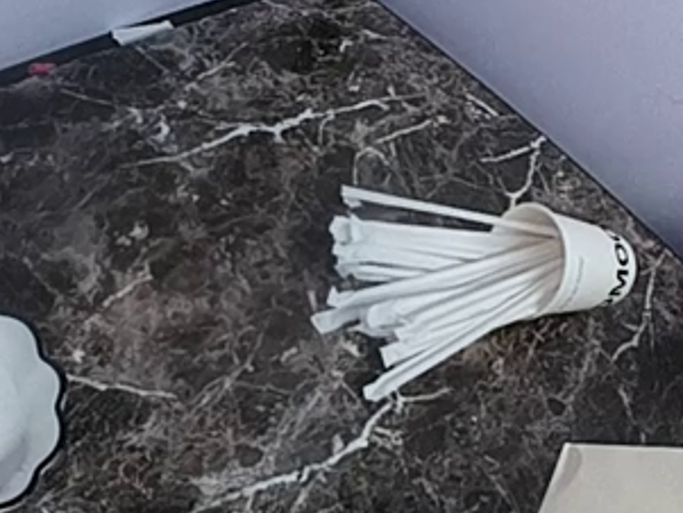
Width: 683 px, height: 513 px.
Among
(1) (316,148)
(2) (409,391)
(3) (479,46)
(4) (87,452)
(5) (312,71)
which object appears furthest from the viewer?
(3) (479,46)

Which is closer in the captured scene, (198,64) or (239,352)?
(239,352)

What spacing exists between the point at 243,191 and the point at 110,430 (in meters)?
0.223

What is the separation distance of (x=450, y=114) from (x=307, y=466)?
41.8 cm

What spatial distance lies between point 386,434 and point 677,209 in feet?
1.654

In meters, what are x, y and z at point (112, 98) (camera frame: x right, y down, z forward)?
(-0.180, -0.125, 0.587)

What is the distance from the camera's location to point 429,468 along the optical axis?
49.1 cm

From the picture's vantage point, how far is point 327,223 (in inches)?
23.39

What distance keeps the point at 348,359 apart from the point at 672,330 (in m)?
0.348

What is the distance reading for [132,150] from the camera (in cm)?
56.1

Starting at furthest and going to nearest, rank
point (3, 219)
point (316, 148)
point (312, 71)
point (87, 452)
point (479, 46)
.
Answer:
point (479, 46) → point (312, 71) → point (316, 148) → point (3, 219) → point (87, 452)

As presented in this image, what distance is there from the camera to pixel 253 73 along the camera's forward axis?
67.4cm

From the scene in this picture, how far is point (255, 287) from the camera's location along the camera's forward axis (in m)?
0.528

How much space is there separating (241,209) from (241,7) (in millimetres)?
272

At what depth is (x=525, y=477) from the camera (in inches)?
20.33

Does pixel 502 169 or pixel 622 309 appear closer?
pixel 622 309

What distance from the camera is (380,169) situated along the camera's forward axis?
65.7 cm

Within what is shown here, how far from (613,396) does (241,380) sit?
12.19 inches

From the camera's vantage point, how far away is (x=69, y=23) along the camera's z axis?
0.607 m

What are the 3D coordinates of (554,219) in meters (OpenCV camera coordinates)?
(0.158, -0.026, 0.563)

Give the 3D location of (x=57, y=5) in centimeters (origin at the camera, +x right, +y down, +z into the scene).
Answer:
(-22.8, -20.5, 58.1)

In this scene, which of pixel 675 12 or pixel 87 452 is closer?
pixel 87 452

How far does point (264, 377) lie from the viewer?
485 mm
